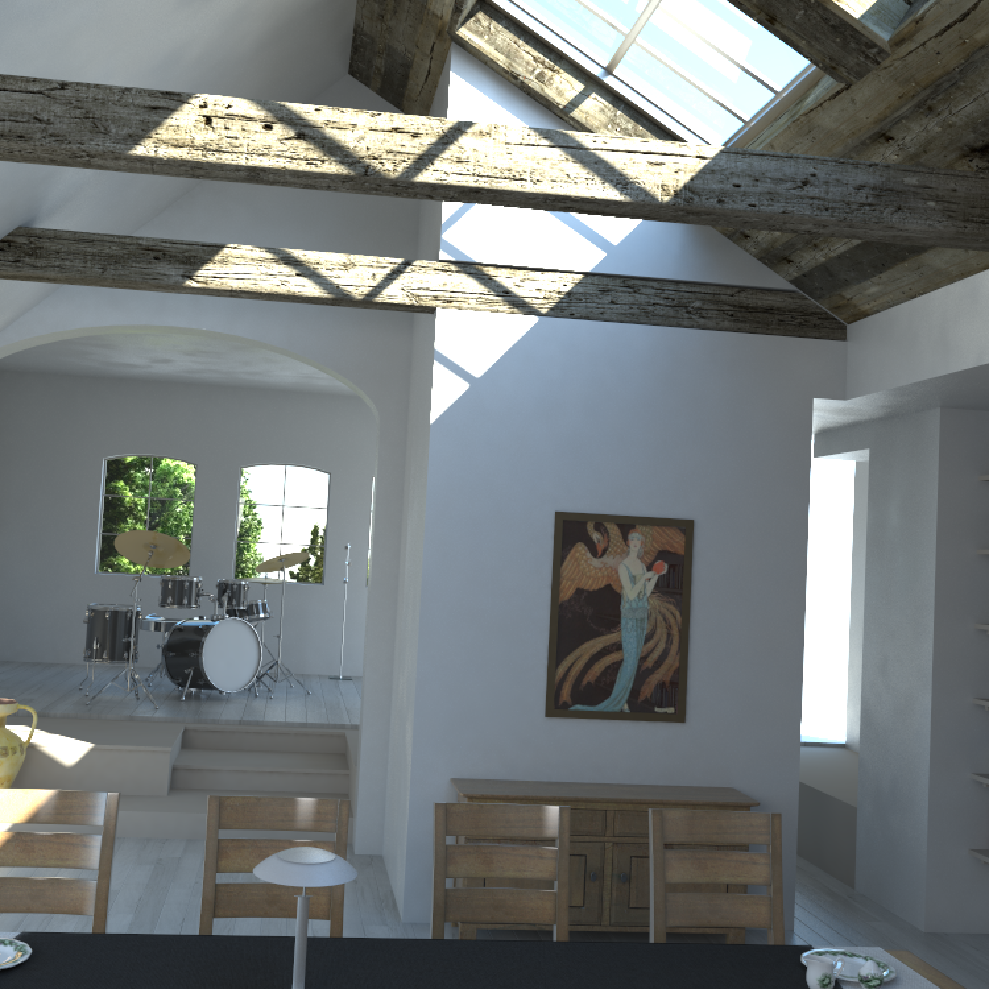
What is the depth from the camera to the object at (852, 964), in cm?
324.4
